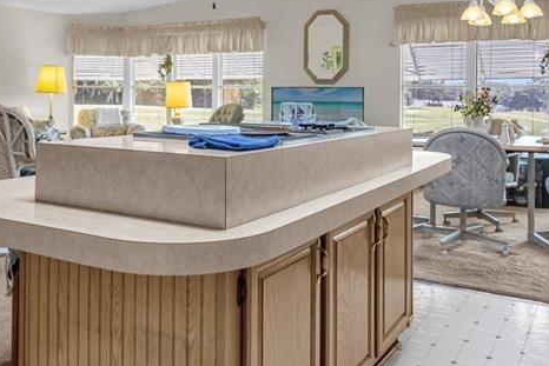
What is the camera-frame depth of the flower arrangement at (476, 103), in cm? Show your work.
Opposite edges: (455, 104), (497, 104)
True size across the line of sight ≈ 36.8 cm
Size in the image = 497 - 455 = 42 px
Focal length ≈ 600 px
Distance from the camera = focal length · true size / size in the image = 600 · 36.8 / 42 = 525.7 cm
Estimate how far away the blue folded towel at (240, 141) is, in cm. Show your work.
Opposite edges: (188, 142), (282, 142)
True size across the line of sight ≈ 23.8 cm
Size in the image = 282 - 188 = 94 px
Distance from the camera = focal length · true size / size in the image = 600 · 23.8 / 94 = 151.9 cm
